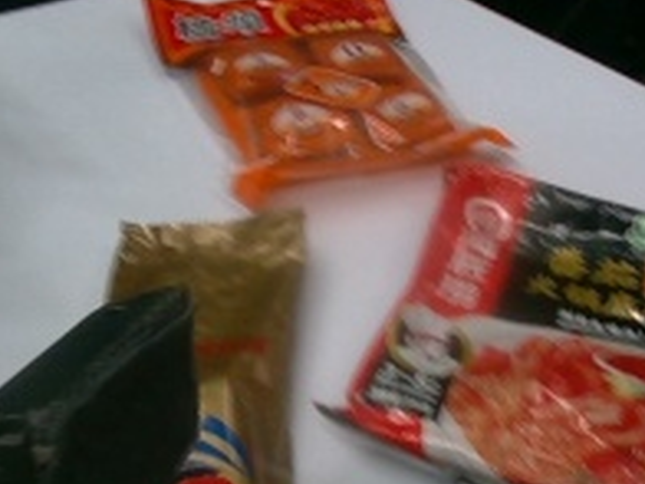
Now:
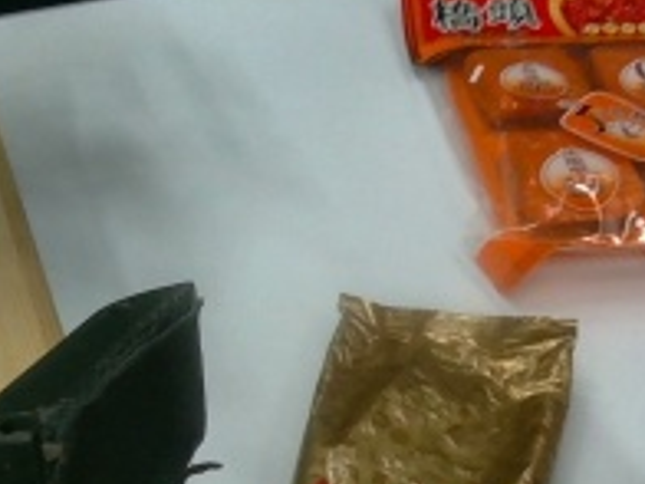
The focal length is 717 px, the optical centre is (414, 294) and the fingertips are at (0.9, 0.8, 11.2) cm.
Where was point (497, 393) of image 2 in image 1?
[252, 267]
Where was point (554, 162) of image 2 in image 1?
[282, 115]
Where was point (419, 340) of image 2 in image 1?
[190, 246]
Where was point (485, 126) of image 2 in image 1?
[230, 103]
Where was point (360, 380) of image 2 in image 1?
[143, 271]
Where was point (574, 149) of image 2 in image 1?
[297, 104]
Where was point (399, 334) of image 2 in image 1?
[174, 244]
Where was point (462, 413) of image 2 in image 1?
[226, 281]
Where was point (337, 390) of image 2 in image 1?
[125, 279]
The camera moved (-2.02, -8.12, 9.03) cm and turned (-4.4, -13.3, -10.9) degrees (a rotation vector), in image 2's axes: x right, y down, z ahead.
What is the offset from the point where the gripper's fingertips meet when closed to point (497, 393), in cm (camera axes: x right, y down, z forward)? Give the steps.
In image 1: (252, 267)
Lens distortion: small
Without the rotation = (252, 267) rotated by (4.4, 13.3, 10.9) degrees = (433, 199)
Shift in y = 199 - 393 = -194 px
Pixels from centre = 199 - 294 = -95 px
Depth = (focal length * move down - pixels from centre * move ahead) / shift = (717 * (-8.12) - (-95) * 9.03) / (-194) = (-5822.04 - (-857.85)) / (-194) = -4964.19 / (-194) = 25.6 cm
Right of the camera = (x - centre x) * depth / focal length = (497 - 414) * 25.6 / 717 = 3.0 cm
Down from the camera = (y - centre y) * depth / focal length = (393 - 294) * 25.6 / 717 = 3.5 cm
From the fingertips = (right, down, depth) - fingertips = (3.0, 3.5, 25.6) - (0.9, 0.8, 11.2) = (2.1, 2.7, 14.4) cm
Would the fingertips close on that exact spot? no
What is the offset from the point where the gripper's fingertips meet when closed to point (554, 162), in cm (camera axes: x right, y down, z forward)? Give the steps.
In image 1: (282, 115)
Lens distortion: small
Without the rotation = (282, 115) rotated by (4.4, 13.3, 10.9) degrees = (490, 51)
Shift in y = 51 - 162 = -111 px
Pixels from centre = 51 - 294 = -243 px
Depth = (focal length * move down - pixels from centre * move ahead) / shift = (717 * (-8.12) - (-243) * 9.03) / (-111) = (-5822.04 - (-2194.29)) / (-111) = -3627.75 / (-111) = 32.7 cm
Right of the camera = (x - centre x) * depth / focal length = (554 - 414) * 32.7 / 717 = 6.4 cm
Down from the camera = (y - centre y) * depth / focal length = (162 - 294) * 32.7 / 717 = -6.0 cm
From the fingertips = (right, down, depth) - fingertips = (6.4, -6.0, 32.7) - (0.9, 0.8, 11.2) = (5.5, -6.8, 21.5) cm
Would the fingertips close on that exact spot? no
